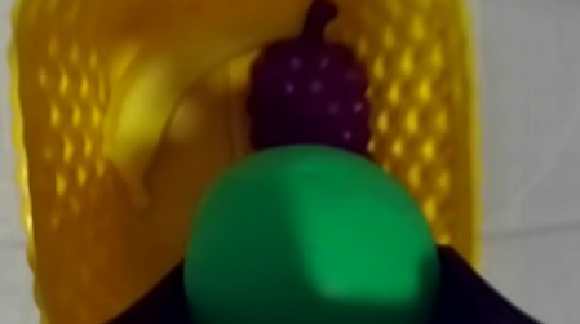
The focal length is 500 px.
- Out of the yellow basket at pixel (58, 142) and the point at (525, 143), which is closer in?
[1] the point at (525, 143) [2] the yellow basket at pixel (58, 142)
- [2]
- I'd like to know the distance between the yellow basket at pixel (58, 142) and the point at (136, 9).
[1] 0.322 m [2] 0.080 m [3] 0.646 m [4] 0.161 m
- [2]
- Determine whether the point at (83, 271) is positioned farther from the camera than the point at (270, 36).
[1] Yes [2] No
- [2]
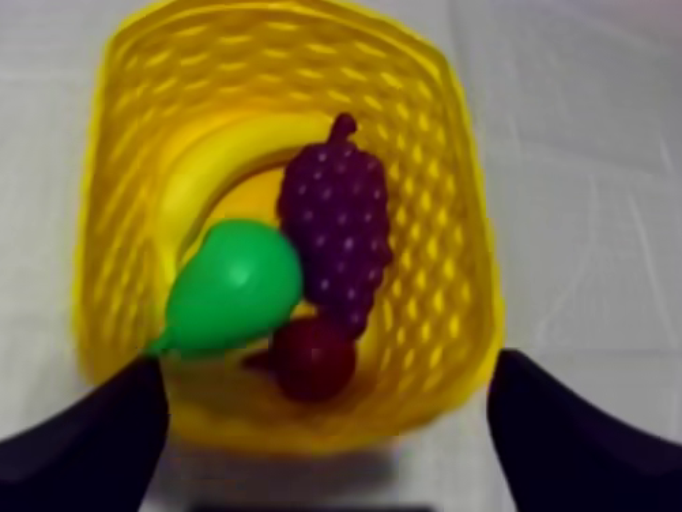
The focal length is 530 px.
- I'd like to know the distance between the yellow basket at pixel (449, 177) and the pear at pixel (232, 289).
[1] 0.070 m [2] 0.124 m
- [2]
- Determine whether the point at (319, 288) is positioned farther from the camera than the point at (505, 268).
[1] No [2] Yes
- [1]
